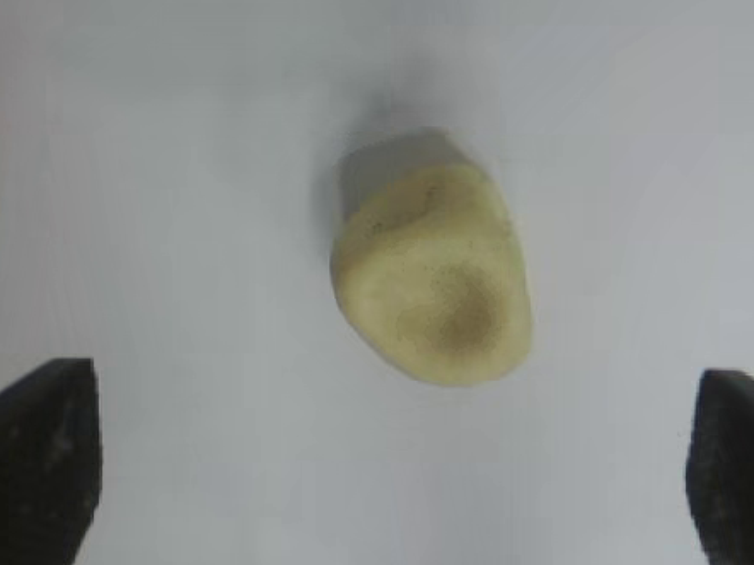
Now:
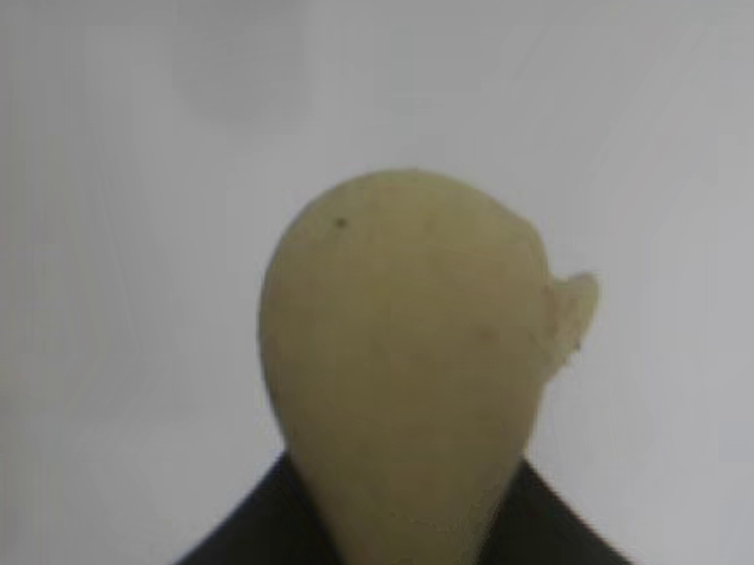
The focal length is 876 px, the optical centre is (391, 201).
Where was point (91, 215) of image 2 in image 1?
[71, 223]
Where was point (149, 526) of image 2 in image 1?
[123, 547]
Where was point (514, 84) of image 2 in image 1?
[482, 86]
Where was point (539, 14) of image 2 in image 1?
[504, 18]
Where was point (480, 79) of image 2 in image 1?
[449, 81]
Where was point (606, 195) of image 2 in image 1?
[574, 194]
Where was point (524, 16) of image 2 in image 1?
[489, 19]
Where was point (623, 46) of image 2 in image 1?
[584, 48]
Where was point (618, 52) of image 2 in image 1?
[580, 53]
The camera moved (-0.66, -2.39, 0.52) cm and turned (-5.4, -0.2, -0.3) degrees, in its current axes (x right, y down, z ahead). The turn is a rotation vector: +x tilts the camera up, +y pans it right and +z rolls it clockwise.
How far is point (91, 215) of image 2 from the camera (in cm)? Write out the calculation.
Same point in image 1: (71, 223)
Lens distortion: small
Corrected for the turn = (71, 223) rotated by (5.4, 0.2, 0.3) degrees = (74, 139)
Parallax in y = 139 - 215 = -76 px
Pixels from centre = 139 - 201 = -62 px
Depth = (focal length * move down - pixels from centre * move ahead) / parallax = (876 * (-2.39) - (-62) * 0.52) / (-76) = (-2093.64 - (-32.24)) / (-76) = -2061.4 / (-76) = 27.1 cm
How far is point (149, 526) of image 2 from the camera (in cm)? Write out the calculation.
Same point in image 1: (123, 547)
Lens distortion: small
Corrected for the turn = (123, 547) rotated by (5.4, 0.2, 0.3) degrees = (133, 453)
Parallax in y = 453 - 526 = -73 px
Pixels from centre = 453 - 201 = 252 px
Depth = (focal length * move down - pixels from centre * move ahead) / parallax = (876 * (-2.39) - 252 * 0.52) / (-73) = (-2093.64 - 131.04) / (-73) = -2224.68 / (-73) = 30.5 cm
